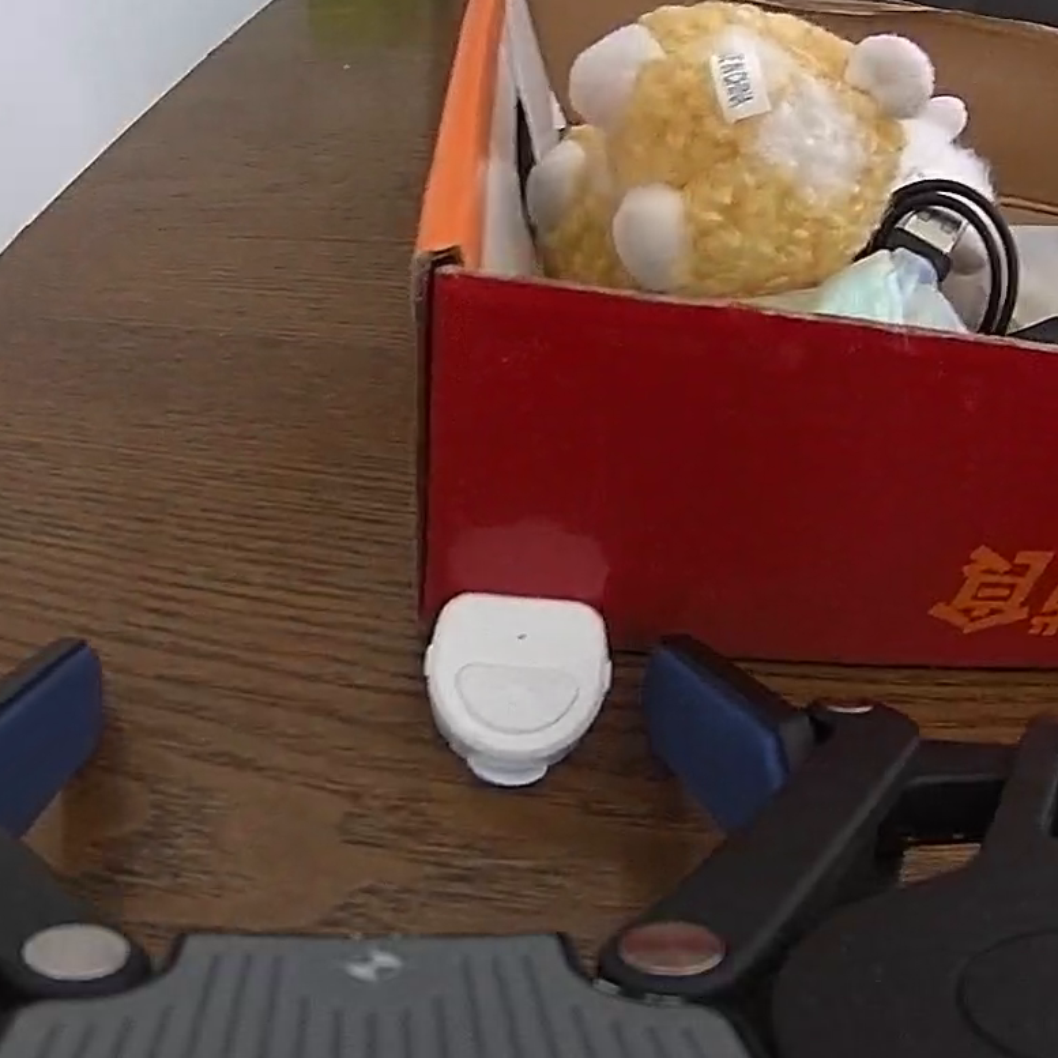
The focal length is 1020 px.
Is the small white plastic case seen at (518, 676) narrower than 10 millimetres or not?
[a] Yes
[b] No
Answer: b
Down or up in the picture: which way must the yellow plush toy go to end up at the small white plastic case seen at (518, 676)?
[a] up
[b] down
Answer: b
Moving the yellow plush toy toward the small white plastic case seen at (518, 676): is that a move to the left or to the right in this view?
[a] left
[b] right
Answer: a
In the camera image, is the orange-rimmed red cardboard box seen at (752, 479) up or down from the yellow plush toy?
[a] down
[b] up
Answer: a
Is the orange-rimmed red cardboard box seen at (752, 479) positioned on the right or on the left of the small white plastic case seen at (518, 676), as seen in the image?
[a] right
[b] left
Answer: a
